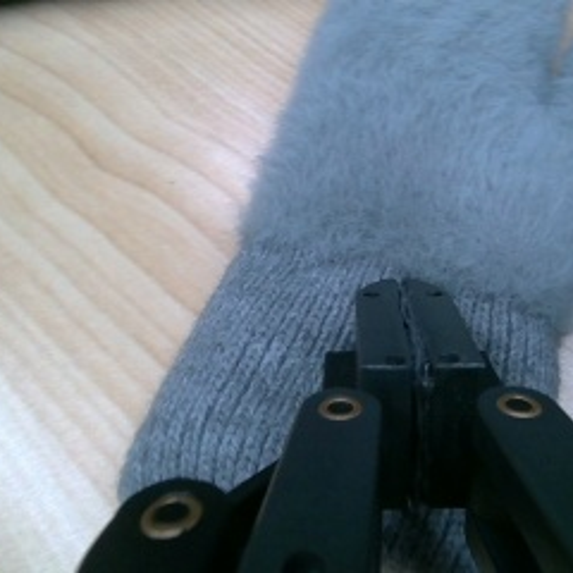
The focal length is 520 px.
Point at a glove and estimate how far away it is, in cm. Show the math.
Location: (450, 163)
Edges: (254, 199), (560, 333)
Span in the image = sqrt((560 - 254)^2 + (333 - 199)^2) = 334 px
Real span ≈ 9.0 cm
Depth = focal length * real span / span in the image = 520 * 9.0 / 334 = 14.0 cm
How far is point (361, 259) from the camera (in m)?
0.13
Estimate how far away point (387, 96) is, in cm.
16.3
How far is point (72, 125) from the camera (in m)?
0.17
